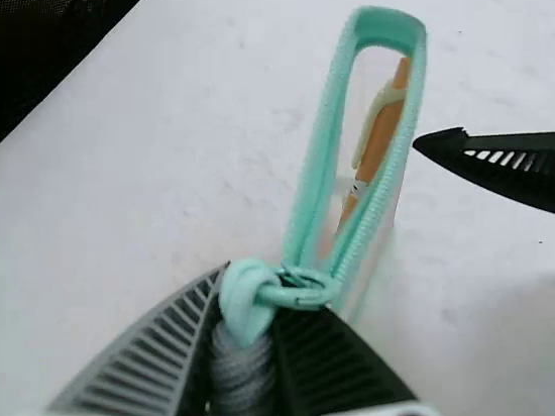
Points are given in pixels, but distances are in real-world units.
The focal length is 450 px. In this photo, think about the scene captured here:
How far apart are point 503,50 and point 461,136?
0.873ft

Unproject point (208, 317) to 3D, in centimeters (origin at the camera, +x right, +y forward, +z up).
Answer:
(-1.7, 11.0, -2.6)

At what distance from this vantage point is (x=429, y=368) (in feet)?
1.01

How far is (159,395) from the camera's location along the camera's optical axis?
0.09 metres

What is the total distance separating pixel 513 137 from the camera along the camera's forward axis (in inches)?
5.91

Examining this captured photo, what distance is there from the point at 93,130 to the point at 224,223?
187mm

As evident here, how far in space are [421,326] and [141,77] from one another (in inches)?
14.12

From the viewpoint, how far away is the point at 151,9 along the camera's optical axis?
1.654ft

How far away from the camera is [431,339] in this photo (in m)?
0.31

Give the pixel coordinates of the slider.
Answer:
(301,292)

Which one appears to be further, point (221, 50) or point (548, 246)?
point (221, 50)

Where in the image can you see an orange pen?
(381,143)

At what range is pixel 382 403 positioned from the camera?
3.18 inches

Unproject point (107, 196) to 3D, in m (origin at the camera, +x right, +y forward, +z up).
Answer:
(-0.161, 0.427, 0.011)

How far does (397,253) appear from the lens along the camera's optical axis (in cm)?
34.0

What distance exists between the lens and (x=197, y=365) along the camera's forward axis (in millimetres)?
96

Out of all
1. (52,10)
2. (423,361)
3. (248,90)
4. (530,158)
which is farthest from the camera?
(52,10)

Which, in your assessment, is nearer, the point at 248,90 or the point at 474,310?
the point at 474,310

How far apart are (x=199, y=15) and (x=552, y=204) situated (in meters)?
0.43
